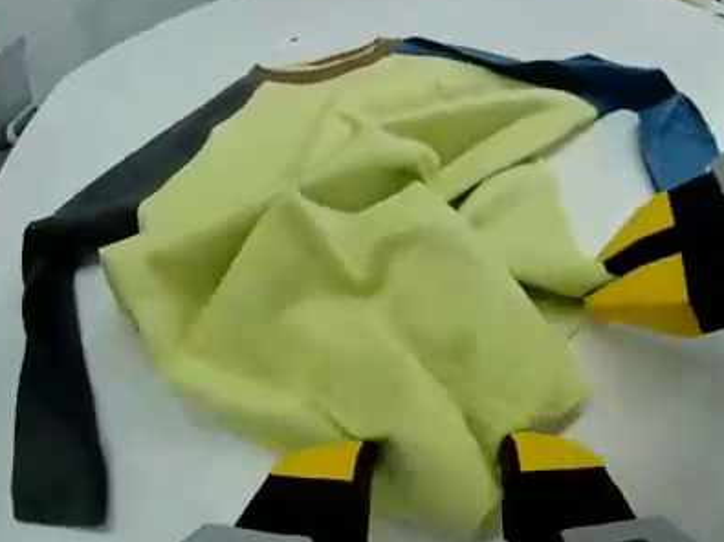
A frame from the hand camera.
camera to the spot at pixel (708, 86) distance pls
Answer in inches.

~10.5 inches

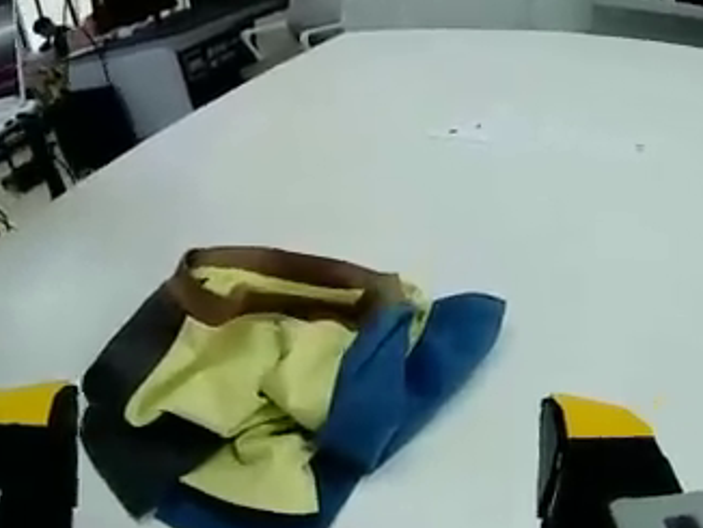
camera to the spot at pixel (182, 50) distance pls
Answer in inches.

~76.4 inches

